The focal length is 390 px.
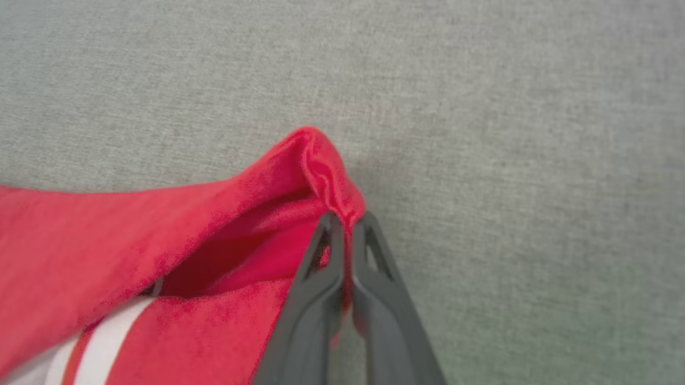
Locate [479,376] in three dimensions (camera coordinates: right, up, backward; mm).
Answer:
(39, -53, -108)

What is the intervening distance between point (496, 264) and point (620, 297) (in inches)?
1.39

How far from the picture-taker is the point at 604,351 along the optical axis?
10.4cm

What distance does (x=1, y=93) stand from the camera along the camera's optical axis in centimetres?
20.9

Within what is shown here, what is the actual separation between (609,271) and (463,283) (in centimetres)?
4.2

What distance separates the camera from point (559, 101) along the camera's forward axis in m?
0.135

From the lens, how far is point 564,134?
0.424ft

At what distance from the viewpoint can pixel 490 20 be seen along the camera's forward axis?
0.511 feet

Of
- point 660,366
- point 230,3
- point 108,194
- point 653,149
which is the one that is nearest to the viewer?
point 660,366

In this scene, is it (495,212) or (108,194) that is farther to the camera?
(108,194)

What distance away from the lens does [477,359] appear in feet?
0.361

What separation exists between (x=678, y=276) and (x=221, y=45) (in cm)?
19.7

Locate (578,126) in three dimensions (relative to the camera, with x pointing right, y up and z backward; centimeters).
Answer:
(8.0, 2.3, -12.9)

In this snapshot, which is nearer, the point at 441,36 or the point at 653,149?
the point at 653,149

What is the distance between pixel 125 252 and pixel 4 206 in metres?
0.080

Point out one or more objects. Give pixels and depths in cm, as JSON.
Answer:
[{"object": "garment", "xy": [76, 258], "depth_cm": 13.8}]

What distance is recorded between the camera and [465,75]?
14.7 cm

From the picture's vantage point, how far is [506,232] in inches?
4.76
